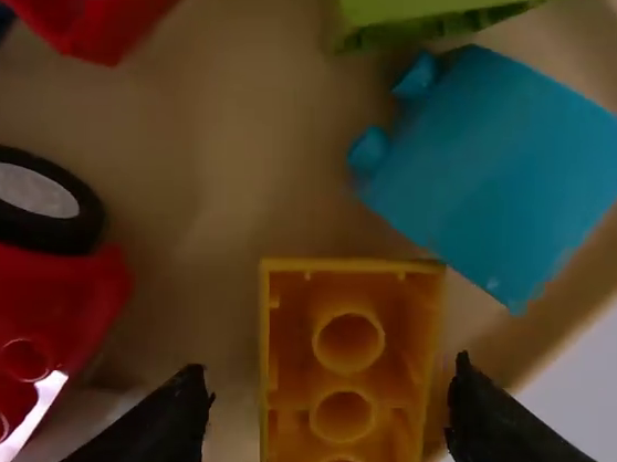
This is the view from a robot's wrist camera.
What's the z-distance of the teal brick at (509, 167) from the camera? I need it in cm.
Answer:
6.8 cm.
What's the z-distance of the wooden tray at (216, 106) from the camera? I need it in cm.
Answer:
8.7 cm.
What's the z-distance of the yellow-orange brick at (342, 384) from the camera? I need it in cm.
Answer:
8.1 cm.
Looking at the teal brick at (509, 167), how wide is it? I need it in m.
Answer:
0.042 m.
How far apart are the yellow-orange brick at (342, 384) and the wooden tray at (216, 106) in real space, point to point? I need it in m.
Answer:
0.060 m.
